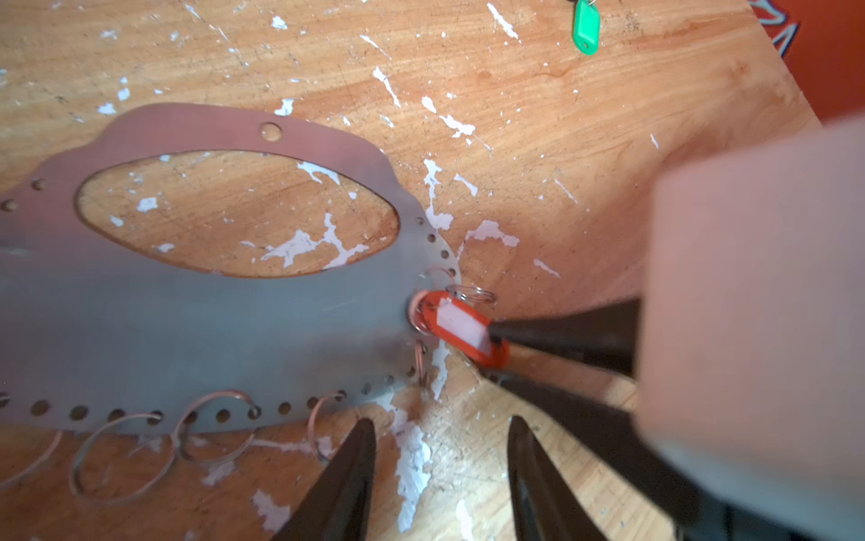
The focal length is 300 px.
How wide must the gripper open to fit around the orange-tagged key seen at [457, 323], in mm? 18 mm.
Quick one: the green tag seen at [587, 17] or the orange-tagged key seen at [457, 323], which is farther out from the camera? The green tag.
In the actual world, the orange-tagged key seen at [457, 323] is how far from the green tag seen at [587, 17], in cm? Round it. 24 cm.
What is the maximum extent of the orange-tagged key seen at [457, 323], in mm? 49 mm.
